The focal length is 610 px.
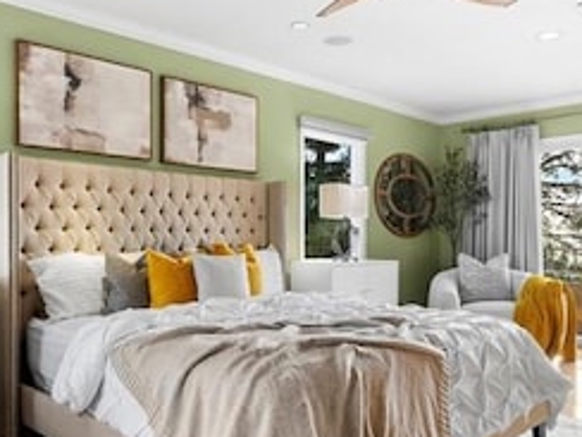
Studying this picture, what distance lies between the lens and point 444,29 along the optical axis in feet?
14.1

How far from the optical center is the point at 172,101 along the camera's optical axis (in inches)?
169

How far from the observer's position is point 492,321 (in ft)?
10.00

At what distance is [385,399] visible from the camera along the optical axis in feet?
6.57

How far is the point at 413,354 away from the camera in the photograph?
7.23ft

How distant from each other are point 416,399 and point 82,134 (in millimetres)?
2676

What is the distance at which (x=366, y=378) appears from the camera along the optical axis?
1978 millimetres

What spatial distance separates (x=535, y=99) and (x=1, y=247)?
515 centimetres

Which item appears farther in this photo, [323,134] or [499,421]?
[323,134]

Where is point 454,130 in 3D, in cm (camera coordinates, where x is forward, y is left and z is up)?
(693, -178, 95)

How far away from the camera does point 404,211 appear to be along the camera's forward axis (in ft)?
21.1

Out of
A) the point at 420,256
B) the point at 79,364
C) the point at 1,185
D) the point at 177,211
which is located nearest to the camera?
the point at 79,364

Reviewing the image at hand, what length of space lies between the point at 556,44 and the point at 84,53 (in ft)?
10.9

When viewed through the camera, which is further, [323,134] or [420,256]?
[420,256]

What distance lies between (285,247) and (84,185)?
170 cm

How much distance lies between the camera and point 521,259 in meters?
6.22

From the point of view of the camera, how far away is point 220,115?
4613 mm

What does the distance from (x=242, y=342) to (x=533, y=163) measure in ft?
16.2

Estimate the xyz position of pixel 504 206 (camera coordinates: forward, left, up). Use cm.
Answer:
(636, -214, 10)

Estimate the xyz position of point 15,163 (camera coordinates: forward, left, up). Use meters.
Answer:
(3.22, 1.50, 0.29)

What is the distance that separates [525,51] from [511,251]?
2.25 metres

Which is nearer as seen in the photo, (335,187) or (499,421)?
(499,421)

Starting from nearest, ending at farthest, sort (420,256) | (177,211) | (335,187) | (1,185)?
(1,185)
(177,211)
(335,187)
(420,256)
